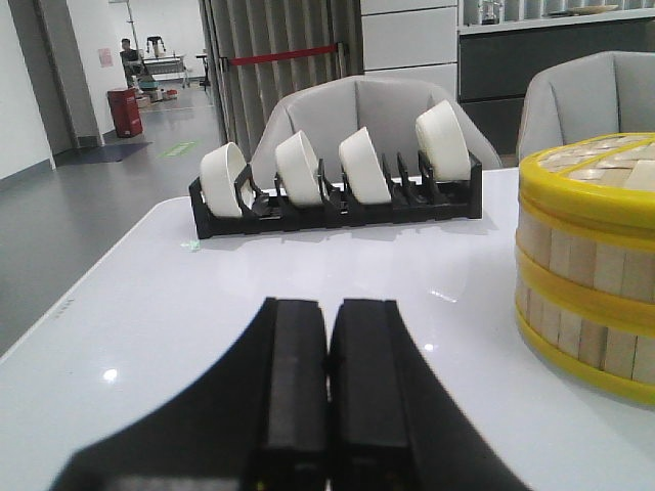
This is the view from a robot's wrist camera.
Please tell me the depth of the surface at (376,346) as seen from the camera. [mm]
Roughly 97 mm

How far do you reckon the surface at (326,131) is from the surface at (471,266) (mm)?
Roughly 560 mm

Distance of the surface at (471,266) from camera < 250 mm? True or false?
False

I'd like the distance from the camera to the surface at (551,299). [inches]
Roughly 15.1 in

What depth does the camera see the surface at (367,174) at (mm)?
Roughly 679 mm

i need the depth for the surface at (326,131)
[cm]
Roughly 104.6 cm

